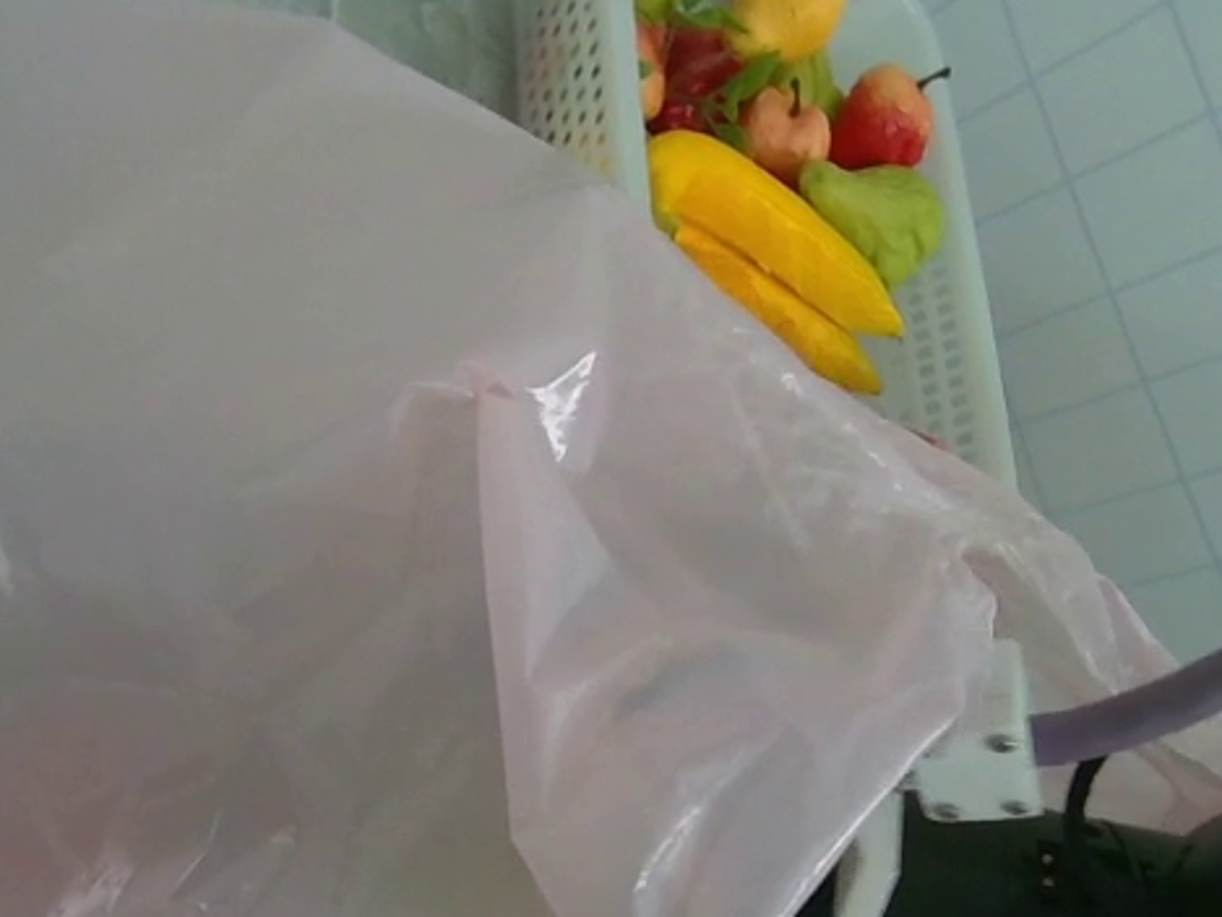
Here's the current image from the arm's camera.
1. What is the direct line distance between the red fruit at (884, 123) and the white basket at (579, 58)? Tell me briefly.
198 millimeters or so.
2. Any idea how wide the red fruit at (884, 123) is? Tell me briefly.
Close to 49 millimeters.
